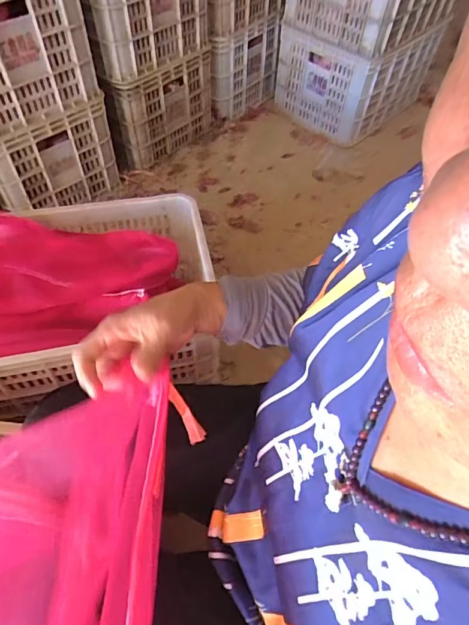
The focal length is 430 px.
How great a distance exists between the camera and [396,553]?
23.6cm

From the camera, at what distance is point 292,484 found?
0.335 meters

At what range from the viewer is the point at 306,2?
4.182 feet

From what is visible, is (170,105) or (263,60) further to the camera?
(263,60)

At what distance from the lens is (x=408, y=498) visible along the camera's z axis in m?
0.227

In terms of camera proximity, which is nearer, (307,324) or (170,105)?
(307,324)

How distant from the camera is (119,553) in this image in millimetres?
376

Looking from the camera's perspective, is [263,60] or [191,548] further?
[263,60]

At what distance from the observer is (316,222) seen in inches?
50.18

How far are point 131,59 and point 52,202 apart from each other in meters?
0.429

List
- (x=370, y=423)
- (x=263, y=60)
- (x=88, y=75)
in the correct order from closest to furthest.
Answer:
(x=370, y=423)
(x=88, y=75)
(x=263, y=60)

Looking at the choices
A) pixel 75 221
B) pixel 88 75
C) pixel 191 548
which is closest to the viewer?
pixel 191 548

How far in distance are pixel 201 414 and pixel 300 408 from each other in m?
0.190

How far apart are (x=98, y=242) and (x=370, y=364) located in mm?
676

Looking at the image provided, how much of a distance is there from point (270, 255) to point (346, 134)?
0.553 metres

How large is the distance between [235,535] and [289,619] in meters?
0.129

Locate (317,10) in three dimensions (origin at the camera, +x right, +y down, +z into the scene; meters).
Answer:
(0.246, -0.896, 1.271)

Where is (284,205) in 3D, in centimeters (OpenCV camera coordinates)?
(15.1, -32.4, 129.5)

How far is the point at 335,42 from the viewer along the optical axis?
1.283 metres

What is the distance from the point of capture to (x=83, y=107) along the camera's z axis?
1.085 m

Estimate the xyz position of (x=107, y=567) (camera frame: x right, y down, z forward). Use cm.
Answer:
(-11.1, 22.2, 37.3)

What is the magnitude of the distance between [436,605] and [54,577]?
0.321m

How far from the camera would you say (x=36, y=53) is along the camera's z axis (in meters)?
0.950
